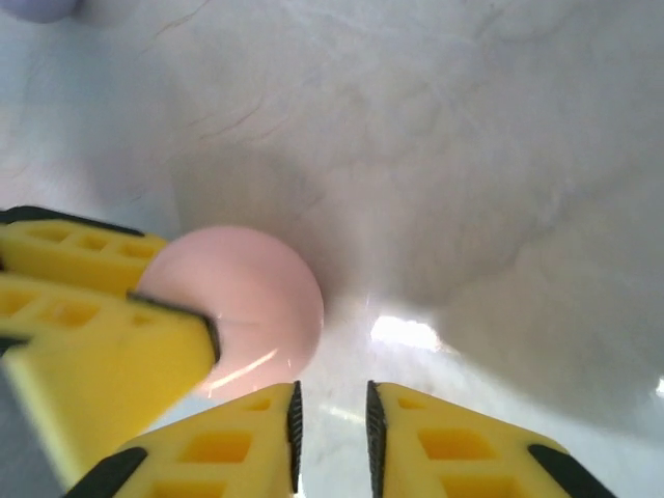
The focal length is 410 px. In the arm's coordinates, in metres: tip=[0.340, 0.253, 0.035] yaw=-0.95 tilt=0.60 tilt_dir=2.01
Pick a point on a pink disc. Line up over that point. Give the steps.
Pink disc: pixel (236, 274)
Going straight down, the gripper lands at: (382, 352)
Offset right in the picture ≈ -0.027 m
Offset up in the picture ≈ 0.026 m
Picture right, in the arm's axes = (cos(yaw), sin(yaw)) = (cos(-0.95), sin(-0.95)) = (0.582, -0.813)
Picture up, in the arm's axes = (-sin(yaw), cos(yaw)) = (0.813, 0.582)
Move = offset right × picture right + offset up × picture up = -0.027 × (0.582, -0.813) + 0.026 × (0.813, 0.582) = (0.005, 0.037) m
New position = tip + move = (0.340, 0.253) + (0.005, 0.037) = (0.345, 0.290) m
Length of the move = √(0.005² + 0.037²) = 0.037 m
Lined up before moving (within 0.02 m)? 0.037 ≥ 0.02, so no
